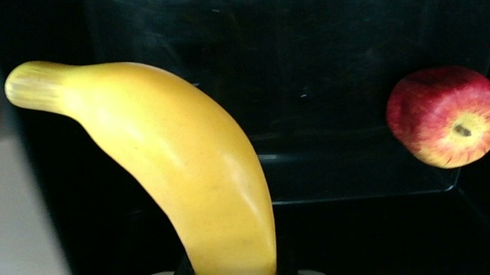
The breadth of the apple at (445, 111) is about 74mm.
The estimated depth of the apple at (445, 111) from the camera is 223mm.
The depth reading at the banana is 109mm.
